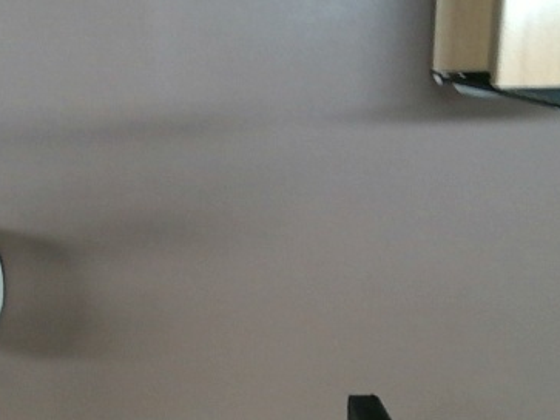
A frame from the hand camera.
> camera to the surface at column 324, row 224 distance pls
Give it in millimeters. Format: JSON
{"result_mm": 606}
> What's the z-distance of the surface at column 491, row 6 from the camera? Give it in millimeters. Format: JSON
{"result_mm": 420}
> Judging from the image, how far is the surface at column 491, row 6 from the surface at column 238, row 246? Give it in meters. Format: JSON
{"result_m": 0.320}
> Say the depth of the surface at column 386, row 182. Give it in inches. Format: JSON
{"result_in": 23.5}
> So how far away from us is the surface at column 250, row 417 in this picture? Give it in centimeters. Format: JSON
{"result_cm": 66.7}
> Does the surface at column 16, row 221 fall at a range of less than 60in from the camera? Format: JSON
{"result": true}
